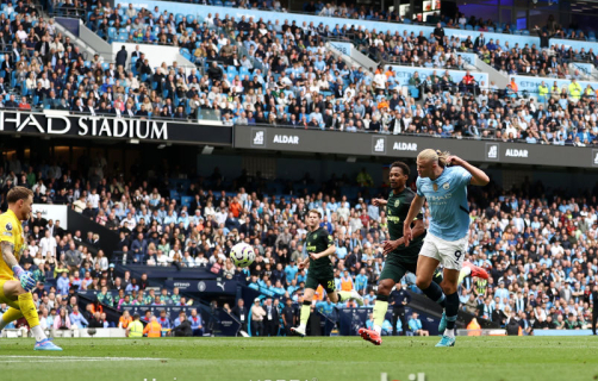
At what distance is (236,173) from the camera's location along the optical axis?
40.5 m

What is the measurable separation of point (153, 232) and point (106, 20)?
32.4 feet

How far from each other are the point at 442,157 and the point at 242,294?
18.1 m

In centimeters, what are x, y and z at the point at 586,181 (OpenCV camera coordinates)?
(1190, -37, 4730)

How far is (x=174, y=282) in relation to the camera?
30.5 meters

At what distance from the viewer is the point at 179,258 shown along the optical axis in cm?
3176

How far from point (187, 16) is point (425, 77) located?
370 inches

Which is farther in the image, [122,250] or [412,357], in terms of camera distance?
[122,250]

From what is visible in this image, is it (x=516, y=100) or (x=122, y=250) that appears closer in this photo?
(x=122, y=250)

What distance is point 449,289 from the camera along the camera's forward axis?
1404cm

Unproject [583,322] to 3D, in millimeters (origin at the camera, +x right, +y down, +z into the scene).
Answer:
(8913, 4129, 35911)

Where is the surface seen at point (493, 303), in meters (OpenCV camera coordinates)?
(5.86, 3.39, 34.38)

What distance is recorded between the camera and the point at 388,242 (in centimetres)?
1487

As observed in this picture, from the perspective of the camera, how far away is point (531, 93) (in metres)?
45.3

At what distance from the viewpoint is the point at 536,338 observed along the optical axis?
21243 mm

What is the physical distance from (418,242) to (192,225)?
18.7m

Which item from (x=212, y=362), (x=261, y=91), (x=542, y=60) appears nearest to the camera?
(x=212, y=362)

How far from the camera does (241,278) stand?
31172 mm

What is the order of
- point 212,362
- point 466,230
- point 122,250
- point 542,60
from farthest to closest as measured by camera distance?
1. point 542,60
2. point 122,250
3. point 466,230
4. point 212,362

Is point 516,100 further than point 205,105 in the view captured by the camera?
Yes

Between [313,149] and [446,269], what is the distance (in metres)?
24.9

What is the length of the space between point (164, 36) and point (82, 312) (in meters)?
14.5

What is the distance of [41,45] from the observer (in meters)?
35.0
